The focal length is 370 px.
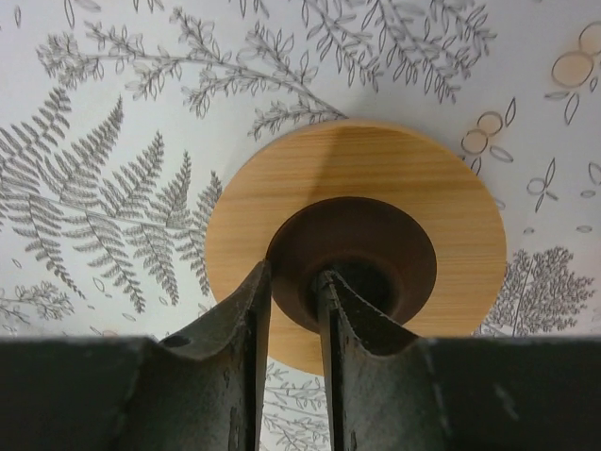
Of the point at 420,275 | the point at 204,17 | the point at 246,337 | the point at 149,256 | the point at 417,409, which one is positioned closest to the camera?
the point at 417,409

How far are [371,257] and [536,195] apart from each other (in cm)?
7.0

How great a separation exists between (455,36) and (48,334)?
234mm

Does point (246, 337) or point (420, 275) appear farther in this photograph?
point (420, 275)

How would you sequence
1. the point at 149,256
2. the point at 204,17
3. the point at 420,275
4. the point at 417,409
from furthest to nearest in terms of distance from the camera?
the point at 149,256
the point at 420,275
the point at 204,17
the point at 417,409

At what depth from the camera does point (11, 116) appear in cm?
14.3

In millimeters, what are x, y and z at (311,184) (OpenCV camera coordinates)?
(4, -15, 135)

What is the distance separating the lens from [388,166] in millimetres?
130

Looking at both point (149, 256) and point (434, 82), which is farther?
point (149, 256)

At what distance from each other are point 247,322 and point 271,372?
0.121 m

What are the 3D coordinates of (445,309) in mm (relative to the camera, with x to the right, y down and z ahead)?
(63, 36, 159)

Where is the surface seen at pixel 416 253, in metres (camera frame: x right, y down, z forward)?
(0.044, 0.011, 0.141)

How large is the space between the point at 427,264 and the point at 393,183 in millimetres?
36

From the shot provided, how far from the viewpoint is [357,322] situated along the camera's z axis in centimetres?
8.6

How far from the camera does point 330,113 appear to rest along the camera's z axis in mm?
135

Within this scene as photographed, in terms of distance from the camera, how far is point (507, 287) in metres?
0.163

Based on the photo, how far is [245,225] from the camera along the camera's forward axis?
146 millimetres

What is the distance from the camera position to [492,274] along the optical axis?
15.0 cm

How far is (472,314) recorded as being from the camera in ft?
0.524

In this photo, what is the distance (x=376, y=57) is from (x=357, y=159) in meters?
0.035

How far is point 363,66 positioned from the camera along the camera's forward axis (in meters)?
0.127

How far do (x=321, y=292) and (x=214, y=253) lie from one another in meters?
0.049
